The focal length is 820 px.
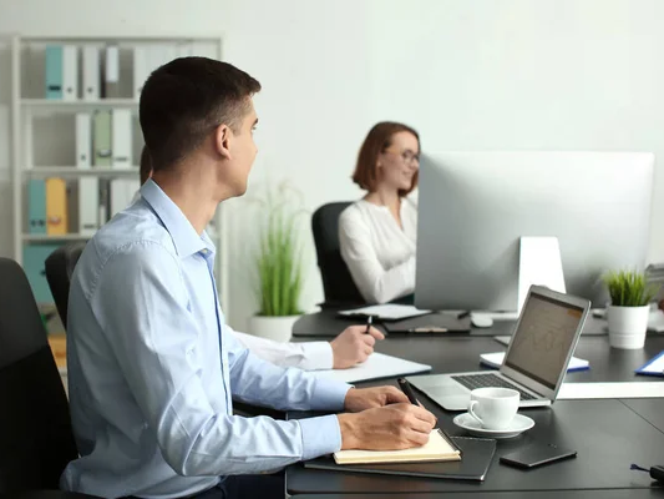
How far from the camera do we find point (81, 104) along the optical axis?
462cm

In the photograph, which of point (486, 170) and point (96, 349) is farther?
point (486, 170)

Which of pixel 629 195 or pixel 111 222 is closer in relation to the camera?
pixel 111 222

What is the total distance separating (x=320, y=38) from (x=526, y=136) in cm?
134

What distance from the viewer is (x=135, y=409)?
4.27 feet

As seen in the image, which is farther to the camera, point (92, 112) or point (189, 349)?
point (92, 112)

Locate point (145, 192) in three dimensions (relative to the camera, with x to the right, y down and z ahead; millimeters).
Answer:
(-316, -96, 1389)

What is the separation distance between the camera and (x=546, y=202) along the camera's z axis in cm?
211

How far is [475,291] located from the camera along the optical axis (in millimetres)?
2177

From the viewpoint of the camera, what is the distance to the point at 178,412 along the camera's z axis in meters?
1.19

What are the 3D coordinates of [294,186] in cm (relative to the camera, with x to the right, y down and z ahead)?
(-22, -37, 484)

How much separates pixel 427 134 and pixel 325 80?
26.6 inches

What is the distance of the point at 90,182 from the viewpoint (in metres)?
4.55

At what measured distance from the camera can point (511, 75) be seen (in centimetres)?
479

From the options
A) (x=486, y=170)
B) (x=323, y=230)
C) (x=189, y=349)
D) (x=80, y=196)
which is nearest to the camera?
(x=189, y=349)

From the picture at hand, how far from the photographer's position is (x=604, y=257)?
218cm

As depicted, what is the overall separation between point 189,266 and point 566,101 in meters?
3.89

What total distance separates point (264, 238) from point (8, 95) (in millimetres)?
1711

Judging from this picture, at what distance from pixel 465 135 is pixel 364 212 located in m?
1.67

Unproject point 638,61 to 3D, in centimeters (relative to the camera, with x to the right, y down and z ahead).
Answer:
(178, -109, 478)

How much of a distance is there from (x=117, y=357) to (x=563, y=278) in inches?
51.4

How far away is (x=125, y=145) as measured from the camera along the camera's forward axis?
180 inches

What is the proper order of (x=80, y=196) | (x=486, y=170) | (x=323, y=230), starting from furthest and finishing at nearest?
1. (x=80, y=196)
2. (x=323, y=230)
3. (x=486, y=170)
